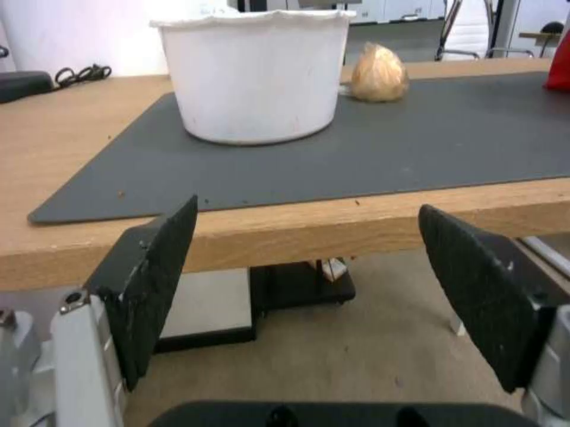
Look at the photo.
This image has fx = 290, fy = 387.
**Estimate depth: the bowl at x=253, y=74.**
27.1 cm

**Less than 100 cm between the lens and point x=116, y=111?**
Yes

**I'd like the distance from the camera to point x=214, y=187.**
24.0 cm

**distance camera point x=57, y=109**
48.5 cm

**Of the two, point x=469, y=26 and point x=418, y=318, which one is farther back?**
Point x=469, y=26

**What is the depth value of point x=519, y=172?**
24.4 cm

